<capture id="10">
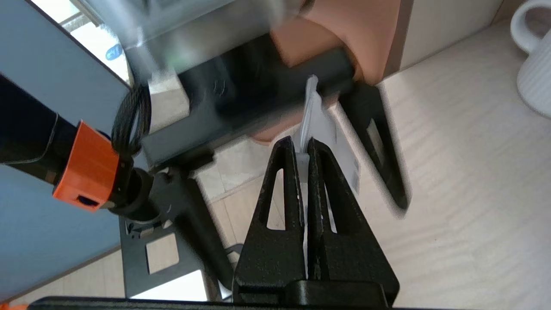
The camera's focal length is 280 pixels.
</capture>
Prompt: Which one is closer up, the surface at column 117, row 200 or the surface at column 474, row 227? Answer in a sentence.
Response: The surface at column 474, row 227 is the nearer one.

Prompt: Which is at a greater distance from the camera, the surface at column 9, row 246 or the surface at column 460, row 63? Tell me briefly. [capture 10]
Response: Looks like the surface at column 9, row 246.

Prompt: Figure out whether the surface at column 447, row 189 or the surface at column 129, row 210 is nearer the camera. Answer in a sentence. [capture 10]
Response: The surface at column 447, row 189 is nearer the lens.

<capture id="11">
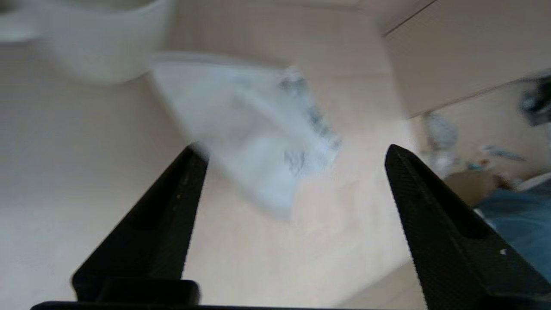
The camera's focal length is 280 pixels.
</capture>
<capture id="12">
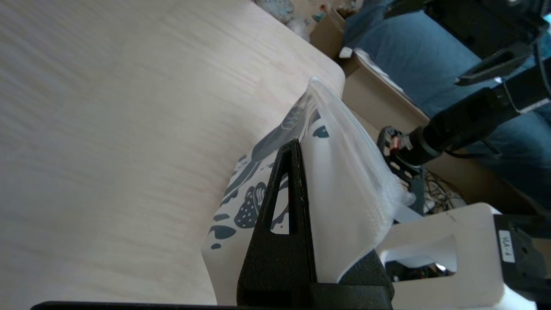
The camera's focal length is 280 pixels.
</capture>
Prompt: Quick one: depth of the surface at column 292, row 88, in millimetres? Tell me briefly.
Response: Roughly 366 mm from the viewpoint.

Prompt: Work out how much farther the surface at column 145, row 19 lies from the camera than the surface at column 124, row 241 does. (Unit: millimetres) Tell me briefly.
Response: Looks like 88 mm.

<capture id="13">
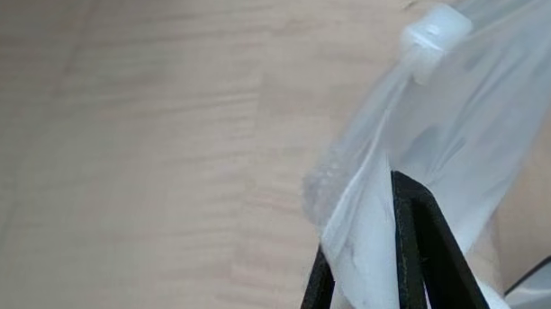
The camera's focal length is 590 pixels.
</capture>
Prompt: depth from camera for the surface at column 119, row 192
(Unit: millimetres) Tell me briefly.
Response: Estimated at 329 mm.

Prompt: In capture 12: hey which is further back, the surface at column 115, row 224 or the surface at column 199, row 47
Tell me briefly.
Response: Looks like the surface at column 199, row 47.

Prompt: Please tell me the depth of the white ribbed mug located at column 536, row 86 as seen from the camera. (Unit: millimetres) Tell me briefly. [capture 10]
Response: About 275 mm from the camera.

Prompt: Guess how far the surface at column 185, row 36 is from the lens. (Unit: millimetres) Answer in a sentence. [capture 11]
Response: It's 270 mm away.

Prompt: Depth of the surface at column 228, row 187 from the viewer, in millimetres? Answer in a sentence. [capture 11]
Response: The surface at column 228, row 187 sits about 262 mm away.

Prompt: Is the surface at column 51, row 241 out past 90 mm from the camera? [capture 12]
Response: Yes.

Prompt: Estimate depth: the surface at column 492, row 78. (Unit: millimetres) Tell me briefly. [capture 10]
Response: 316 mm, roughly.

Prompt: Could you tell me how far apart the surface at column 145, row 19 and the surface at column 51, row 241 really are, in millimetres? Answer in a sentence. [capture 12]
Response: I'd say 228 mm.

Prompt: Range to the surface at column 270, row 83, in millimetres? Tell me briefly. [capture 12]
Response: Looks like 349 mm.

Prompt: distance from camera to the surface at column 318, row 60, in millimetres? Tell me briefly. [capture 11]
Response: 344 mm.

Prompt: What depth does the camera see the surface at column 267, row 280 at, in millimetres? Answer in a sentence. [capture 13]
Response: Its depth is about 280 mm.

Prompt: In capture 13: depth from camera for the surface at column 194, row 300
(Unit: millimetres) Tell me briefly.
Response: Approximately 282 mm.

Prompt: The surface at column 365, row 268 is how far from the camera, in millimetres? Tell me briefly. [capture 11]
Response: 319 mm from the camera.

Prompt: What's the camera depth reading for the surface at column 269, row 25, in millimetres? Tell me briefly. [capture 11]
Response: Roughly 320 mm from the viewpoint.

